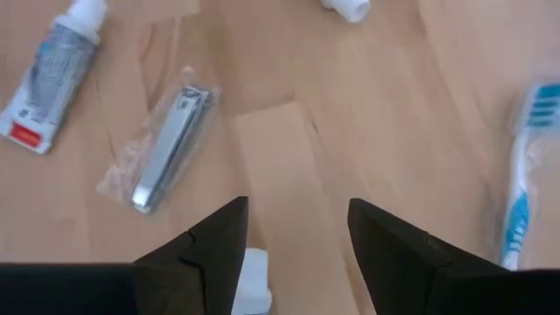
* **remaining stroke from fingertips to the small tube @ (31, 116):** 7cm
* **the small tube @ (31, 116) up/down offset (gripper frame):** up 2cm
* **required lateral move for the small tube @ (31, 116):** left
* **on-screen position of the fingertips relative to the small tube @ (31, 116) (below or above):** below
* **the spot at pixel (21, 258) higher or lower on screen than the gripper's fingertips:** lower
